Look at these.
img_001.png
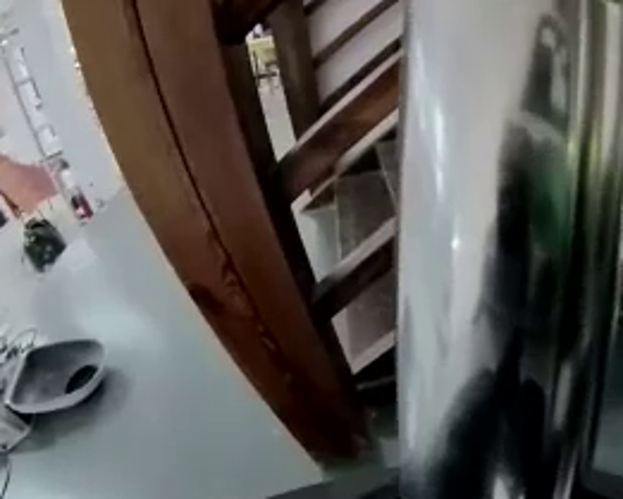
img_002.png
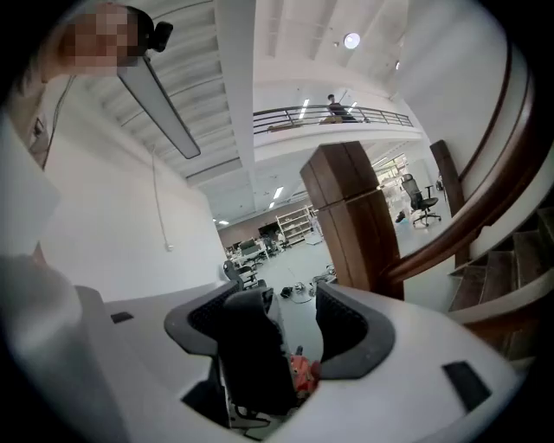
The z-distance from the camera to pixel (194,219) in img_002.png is 2.15 m.
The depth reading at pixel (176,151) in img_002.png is 1.51 m.
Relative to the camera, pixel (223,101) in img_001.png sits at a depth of 0.43 m.
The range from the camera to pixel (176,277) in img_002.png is 1.15 m.
